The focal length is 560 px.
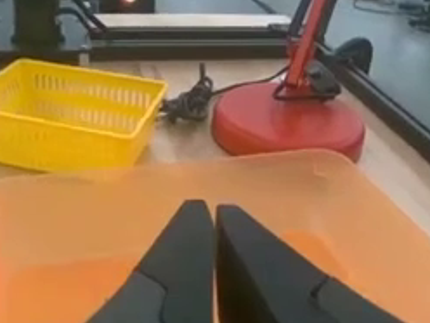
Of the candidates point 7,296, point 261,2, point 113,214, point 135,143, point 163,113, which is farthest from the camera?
point 261,2

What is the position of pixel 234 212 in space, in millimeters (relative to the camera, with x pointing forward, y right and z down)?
(104, 3, 9)

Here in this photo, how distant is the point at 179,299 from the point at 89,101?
484 mm

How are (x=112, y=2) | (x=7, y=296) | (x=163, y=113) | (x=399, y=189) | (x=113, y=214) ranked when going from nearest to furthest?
1. (x=7, y=296)
2. (x=113, y=214)
3. (x=399, y=189)
4. (x=163, y=113)
5. (x=112, y=2)

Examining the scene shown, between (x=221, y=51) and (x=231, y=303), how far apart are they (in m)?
0.665

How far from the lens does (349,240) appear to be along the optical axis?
0.410m

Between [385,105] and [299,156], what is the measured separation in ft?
0.810

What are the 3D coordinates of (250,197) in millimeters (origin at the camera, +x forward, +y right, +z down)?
(413, 25, 25)

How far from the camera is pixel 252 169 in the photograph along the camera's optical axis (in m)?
0.404

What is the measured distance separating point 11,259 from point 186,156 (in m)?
0.204

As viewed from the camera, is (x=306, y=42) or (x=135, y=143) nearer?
(x=135, y=143)

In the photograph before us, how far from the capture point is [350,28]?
12.093 feet

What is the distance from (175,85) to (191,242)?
576mm

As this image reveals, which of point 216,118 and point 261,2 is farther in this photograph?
point 261,2

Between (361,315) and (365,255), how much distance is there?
0.337m

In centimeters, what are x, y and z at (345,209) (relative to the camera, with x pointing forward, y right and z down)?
(41.2, 9.2, 3.4)

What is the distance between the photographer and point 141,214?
15.24 inches

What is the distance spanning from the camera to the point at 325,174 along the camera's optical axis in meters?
0.421

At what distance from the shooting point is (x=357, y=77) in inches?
26.83

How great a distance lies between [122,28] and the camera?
0.755 metres

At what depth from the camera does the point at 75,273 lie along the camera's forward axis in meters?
0.374

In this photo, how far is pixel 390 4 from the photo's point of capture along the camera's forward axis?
3.948 m

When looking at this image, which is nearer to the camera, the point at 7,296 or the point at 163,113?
the point at 7,296
